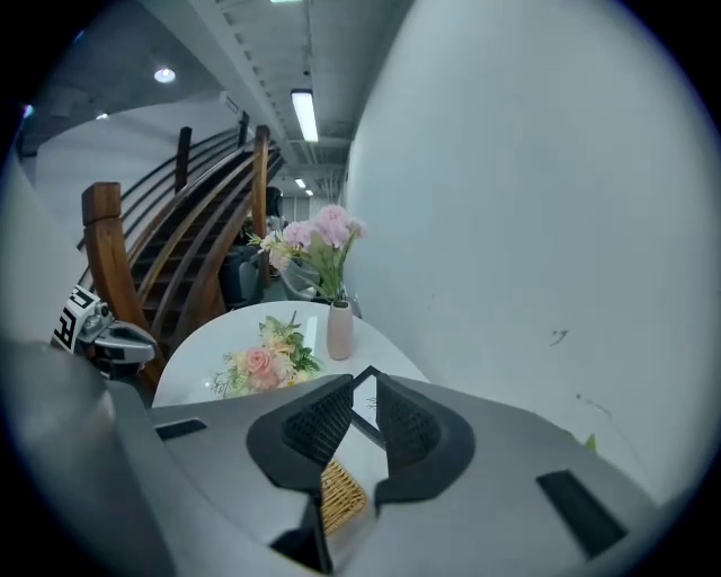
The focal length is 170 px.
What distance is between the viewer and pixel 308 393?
0.070 m

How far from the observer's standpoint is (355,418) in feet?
0.752

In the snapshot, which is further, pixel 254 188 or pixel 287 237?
pixel 254 188

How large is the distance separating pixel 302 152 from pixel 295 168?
424mm

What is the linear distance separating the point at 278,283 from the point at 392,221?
2.525 m

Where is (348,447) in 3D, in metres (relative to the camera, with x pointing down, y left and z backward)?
(0.224, 0.022, -0.192)

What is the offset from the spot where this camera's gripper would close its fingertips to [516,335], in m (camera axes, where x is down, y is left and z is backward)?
(0.005, -0.207, -0.070)

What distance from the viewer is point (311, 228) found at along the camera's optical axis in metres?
0.247

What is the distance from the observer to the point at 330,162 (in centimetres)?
345.7

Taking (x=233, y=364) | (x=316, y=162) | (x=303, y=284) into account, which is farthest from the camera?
(x=316, y=162)

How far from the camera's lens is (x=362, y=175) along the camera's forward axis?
1.268m

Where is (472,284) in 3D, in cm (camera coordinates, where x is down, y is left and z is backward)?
(-1.1, -18.1, -25.8)

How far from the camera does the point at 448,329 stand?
316 millimetres

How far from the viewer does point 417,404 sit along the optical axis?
0.225ft

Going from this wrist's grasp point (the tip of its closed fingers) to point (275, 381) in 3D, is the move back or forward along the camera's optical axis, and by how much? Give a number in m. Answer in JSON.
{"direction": "forward", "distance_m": 0.133}

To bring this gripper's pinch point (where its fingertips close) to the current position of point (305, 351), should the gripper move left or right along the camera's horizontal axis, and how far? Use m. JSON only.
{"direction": "left", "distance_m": 0.106}

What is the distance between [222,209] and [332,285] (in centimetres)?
178.2

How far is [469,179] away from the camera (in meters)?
0.241

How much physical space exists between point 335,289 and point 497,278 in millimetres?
273

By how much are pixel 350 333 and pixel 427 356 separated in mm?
200

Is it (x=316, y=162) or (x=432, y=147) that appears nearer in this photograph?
(x=432, y=147)

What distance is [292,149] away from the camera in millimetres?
2871

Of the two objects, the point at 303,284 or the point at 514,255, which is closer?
the point at 514,255

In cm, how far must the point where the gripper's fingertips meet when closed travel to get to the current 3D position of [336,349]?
24.2

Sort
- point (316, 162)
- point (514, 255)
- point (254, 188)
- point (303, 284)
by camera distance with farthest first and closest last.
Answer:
point (316, 162) → point (254, 188) → point (303, 284) → point (514, 255)

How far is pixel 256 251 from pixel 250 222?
0.751 metres

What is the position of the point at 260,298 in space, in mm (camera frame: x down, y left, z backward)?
(95, 1384, -2084)
